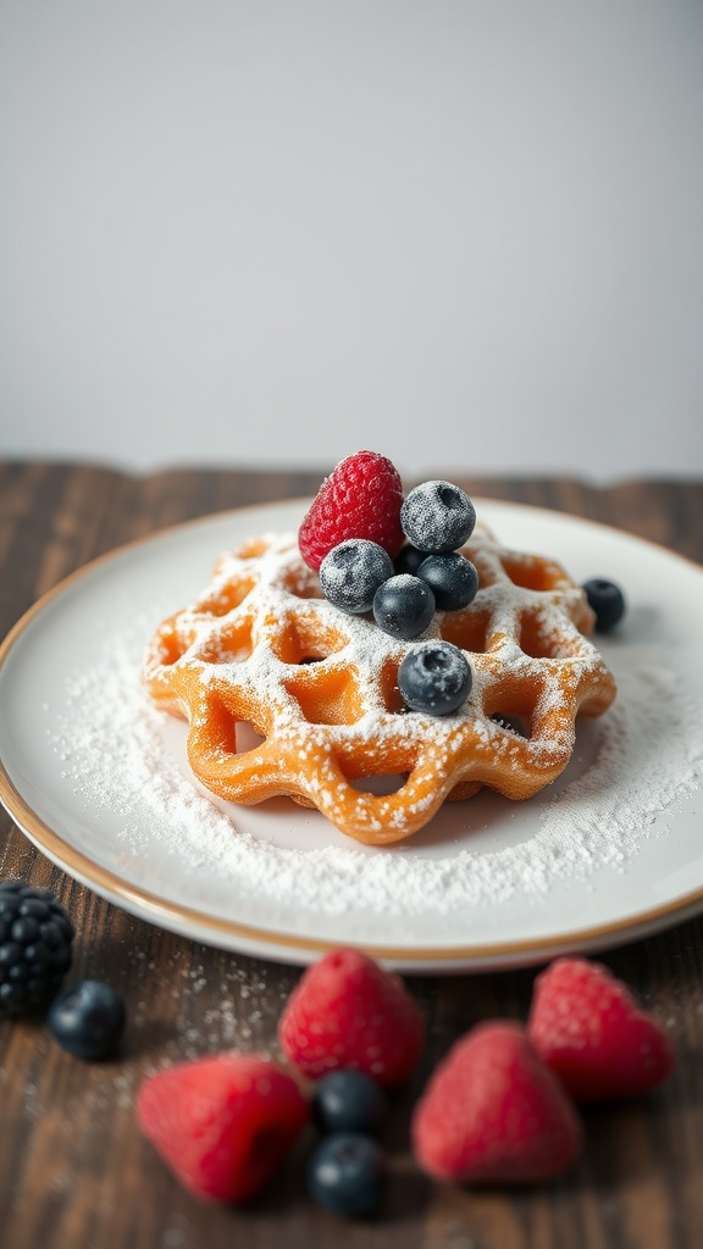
farther from camera: the red raspberry at pixel x=221, y=1122 or the spot at x=587, y=790?
Answer:
The spot at x=587, y=790 lies farther out.
How far into the scene is the golden waffle at pixel x=359, y=697, counting from the camera? Roughly is fine.
Answer:
I'd estimate 15 in.
How distant is the dark blue blueberry at pixel x=348, y=1175 from the red raspberry at pixel x=221, y=1122? Roughly is fine.
Answer:
About 1 in.
